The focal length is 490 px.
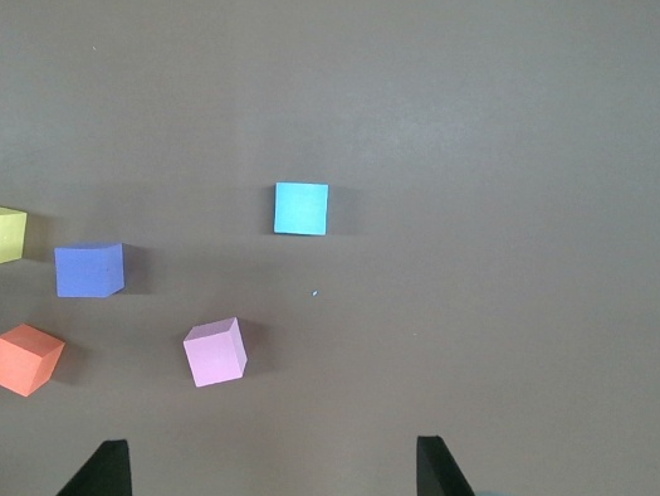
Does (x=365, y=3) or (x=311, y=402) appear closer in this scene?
(x=365, y=3)

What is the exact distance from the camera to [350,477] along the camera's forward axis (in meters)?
0.684

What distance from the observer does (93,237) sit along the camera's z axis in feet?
2.055

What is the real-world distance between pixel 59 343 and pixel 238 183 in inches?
12.82

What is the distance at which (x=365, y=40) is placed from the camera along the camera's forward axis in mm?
602

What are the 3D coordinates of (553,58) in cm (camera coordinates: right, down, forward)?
(27.1, -22.9, 61.0)

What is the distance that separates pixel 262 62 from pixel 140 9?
0.160 metres

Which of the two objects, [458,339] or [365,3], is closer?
[365,3]

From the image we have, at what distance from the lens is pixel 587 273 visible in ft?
2.130

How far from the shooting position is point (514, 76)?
0.612 metres

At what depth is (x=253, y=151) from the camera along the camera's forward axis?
0.617 m

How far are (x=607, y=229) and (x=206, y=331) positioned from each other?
0.531m

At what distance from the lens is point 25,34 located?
58.9 centimetres

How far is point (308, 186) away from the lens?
0.569 metres

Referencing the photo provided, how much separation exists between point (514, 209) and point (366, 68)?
258 mm

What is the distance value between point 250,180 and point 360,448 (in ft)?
1.313

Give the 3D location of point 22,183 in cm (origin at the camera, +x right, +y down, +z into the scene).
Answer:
(-40.1, -8.5, 61.4)

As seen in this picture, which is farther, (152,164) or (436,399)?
(436,399)

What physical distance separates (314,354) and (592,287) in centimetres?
37.7

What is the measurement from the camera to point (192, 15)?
0.592 meters

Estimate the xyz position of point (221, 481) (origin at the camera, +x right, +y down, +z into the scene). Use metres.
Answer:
(-0.156, 0.338, 0.681)
